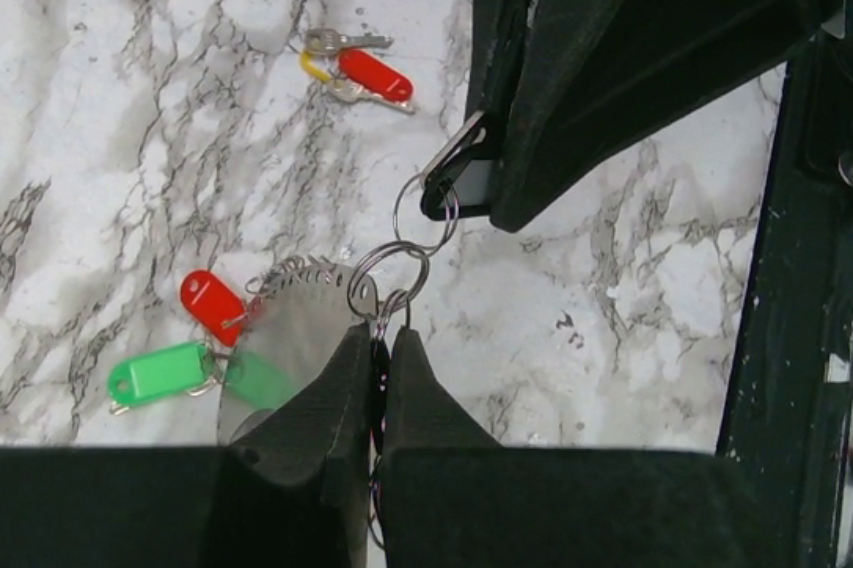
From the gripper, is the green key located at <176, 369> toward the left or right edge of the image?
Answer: left
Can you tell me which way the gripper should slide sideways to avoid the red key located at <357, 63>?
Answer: right
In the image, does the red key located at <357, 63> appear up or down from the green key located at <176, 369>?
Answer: up
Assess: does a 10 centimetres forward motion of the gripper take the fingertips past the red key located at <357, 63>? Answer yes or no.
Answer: no
